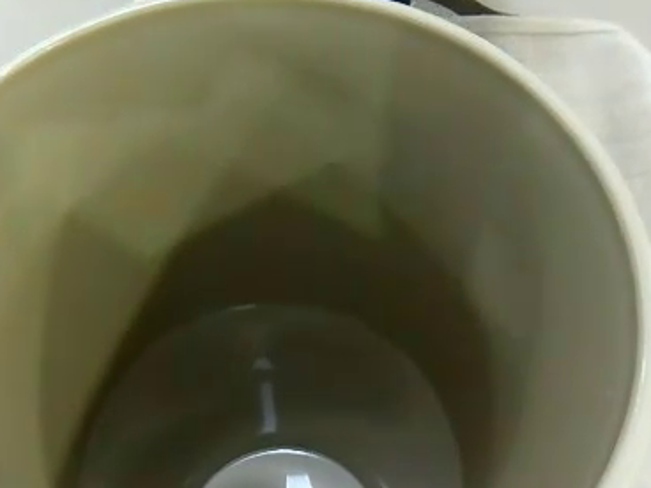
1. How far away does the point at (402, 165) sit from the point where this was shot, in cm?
11.5 cm
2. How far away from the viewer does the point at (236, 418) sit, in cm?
14.5 cm
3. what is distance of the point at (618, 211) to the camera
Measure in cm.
7.7 cm
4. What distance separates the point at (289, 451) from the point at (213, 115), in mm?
80 mm
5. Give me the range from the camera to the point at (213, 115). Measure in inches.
4.5 in
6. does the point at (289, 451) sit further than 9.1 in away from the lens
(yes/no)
no
